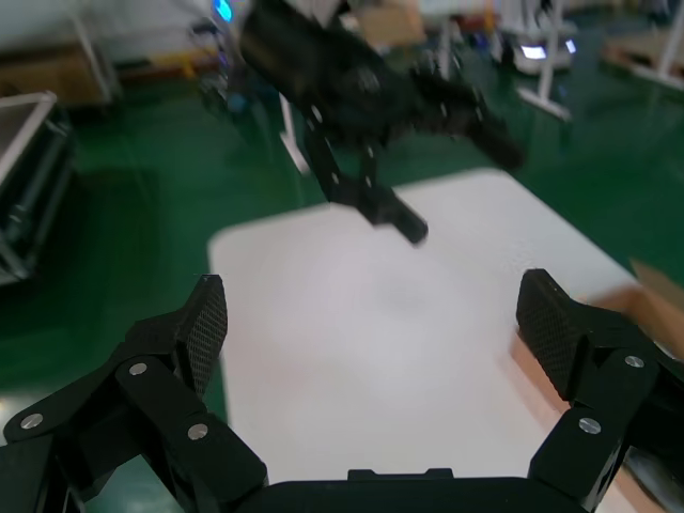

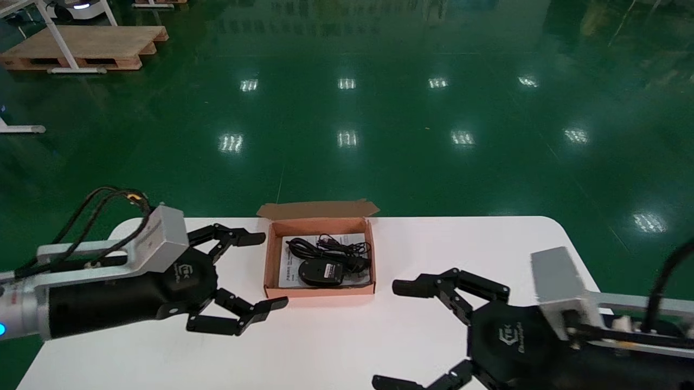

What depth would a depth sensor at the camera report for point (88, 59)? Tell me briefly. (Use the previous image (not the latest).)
From the lens, point (88, 59) is about 9.5 feet away.
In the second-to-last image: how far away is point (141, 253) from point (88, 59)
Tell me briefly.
distance from point (88, 59) to point (141, 253) is roughly 5.5 feet
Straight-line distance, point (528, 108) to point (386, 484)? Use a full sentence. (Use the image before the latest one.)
A string stretched from point (528, 108) to point (386, 484) would measure 10.1 feet.
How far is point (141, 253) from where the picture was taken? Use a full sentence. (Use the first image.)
The distance between the camera and point (141, 253) comes out to 6.5 feet.
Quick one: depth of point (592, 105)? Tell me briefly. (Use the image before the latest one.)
The scene depth at point (592, 105) is 9.2 feet.
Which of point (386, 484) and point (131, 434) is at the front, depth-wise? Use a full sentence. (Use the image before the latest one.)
Of the two, point (386, 484) and point (131, 434), the one nearest the camera is point (386, 484).
